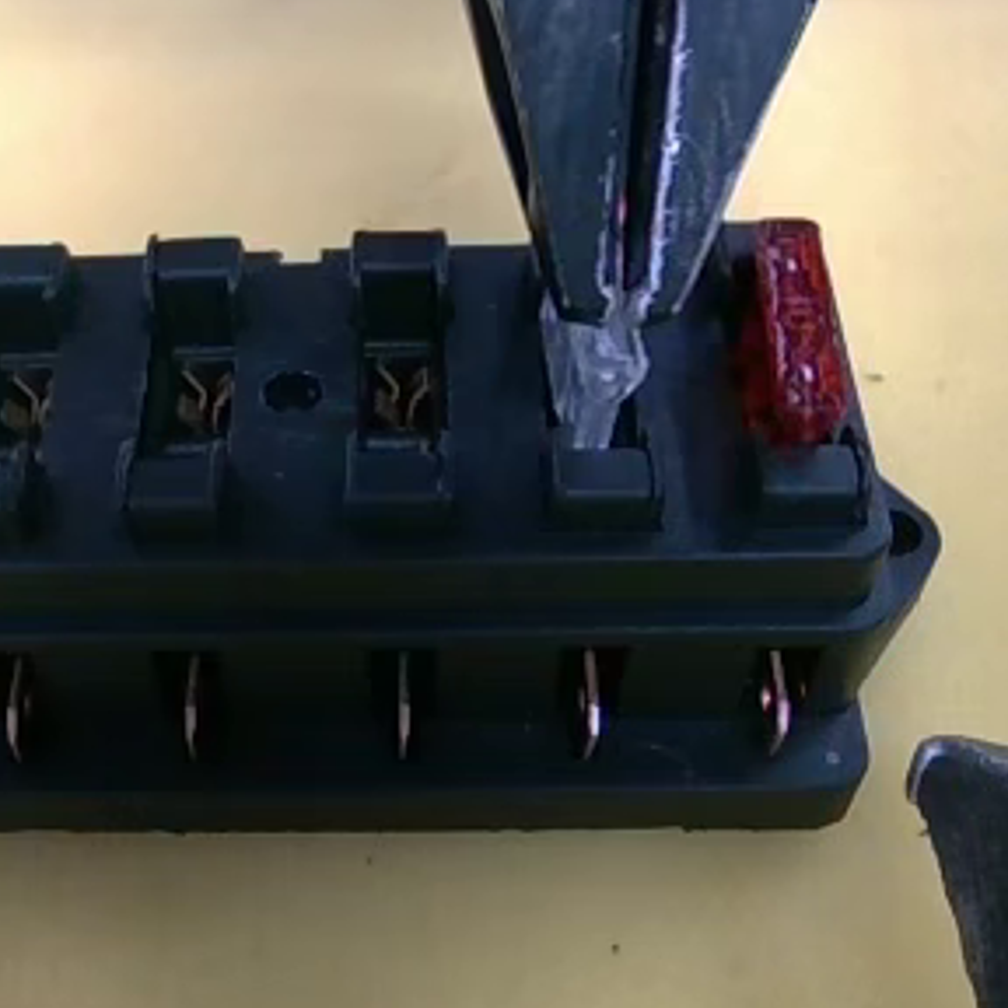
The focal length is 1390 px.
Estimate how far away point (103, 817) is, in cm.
12.0
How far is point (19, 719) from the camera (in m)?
0.115
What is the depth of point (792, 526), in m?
0.101
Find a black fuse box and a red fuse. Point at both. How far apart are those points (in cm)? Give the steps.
Black fuse box: at (232, 537), depth: about 10.5 cm
Red fuse: at (792, 348), depth: about 10.3 cm
Offset across the image: about 4.4 cm
Depth offset = 10.5 - 10.3 = 0.2 cm
Straight-line distance = sqrt(offset across the image^2 + depth offset^2) = sqrt(4.4^2 + 0.2^2) = 4.4 cm
